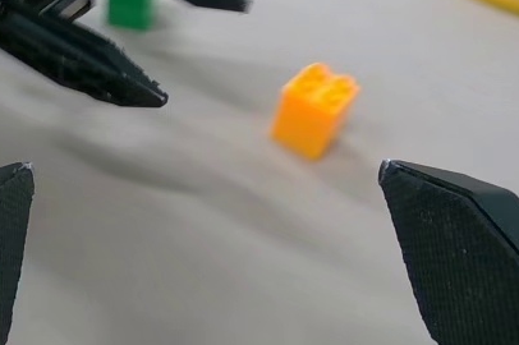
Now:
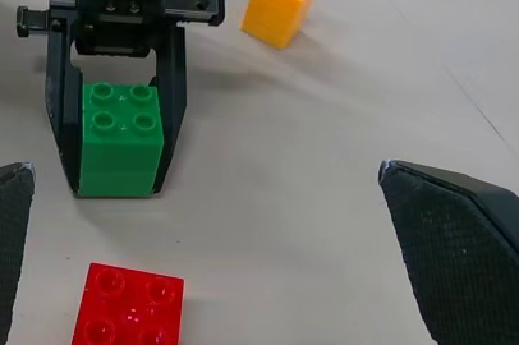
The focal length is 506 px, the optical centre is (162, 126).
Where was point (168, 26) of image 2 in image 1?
moved
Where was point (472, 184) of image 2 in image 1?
on the gripper
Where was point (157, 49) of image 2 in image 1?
moved
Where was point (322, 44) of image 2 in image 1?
[361, 152]
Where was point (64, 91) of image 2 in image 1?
moved
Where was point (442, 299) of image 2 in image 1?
on the gripper
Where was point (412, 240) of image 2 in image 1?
on the gripper
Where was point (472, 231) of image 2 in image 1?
on the gripper
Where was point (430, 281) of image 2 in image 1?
on the gripper
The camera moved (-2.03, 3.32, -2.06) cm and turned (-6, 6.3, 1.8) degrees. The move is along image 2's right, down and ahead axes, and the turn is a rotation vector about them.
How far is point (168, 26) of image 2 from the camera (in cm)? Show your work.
In image 1: it moved, so can't triangulate
Depth by eye ≈ 22.8 cm
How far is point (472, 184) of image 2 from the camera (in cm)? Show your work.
In image 1: it moves with the camera, so can't triangulate
Depth by eye ≈ 8.0 cm
